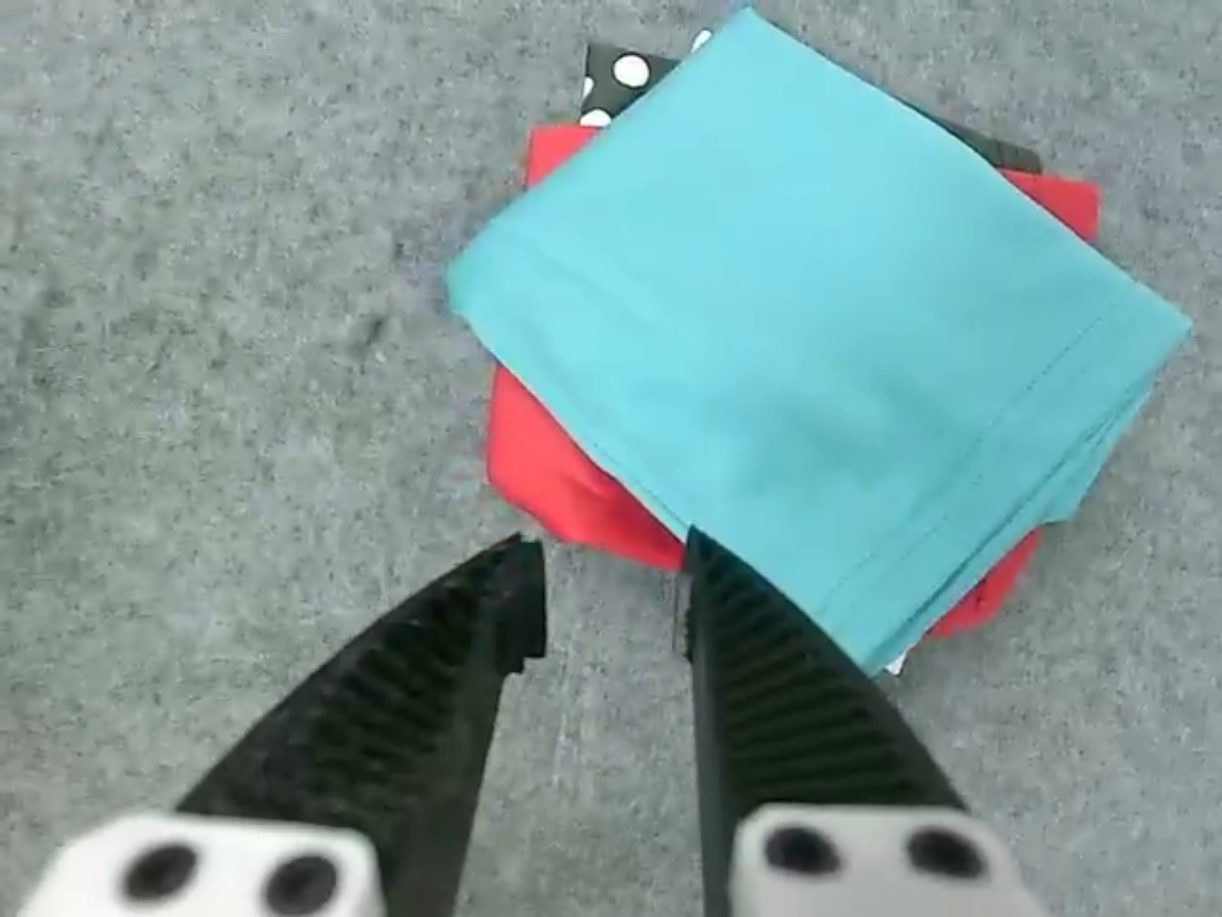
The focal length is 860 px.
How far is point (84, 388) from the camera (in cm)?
28.4
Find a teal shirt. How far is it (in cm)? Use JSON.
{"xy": [823, 325], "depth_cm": 23.9}
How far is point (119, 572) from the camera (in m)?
0.286
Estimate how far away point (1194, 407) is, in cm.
34.1
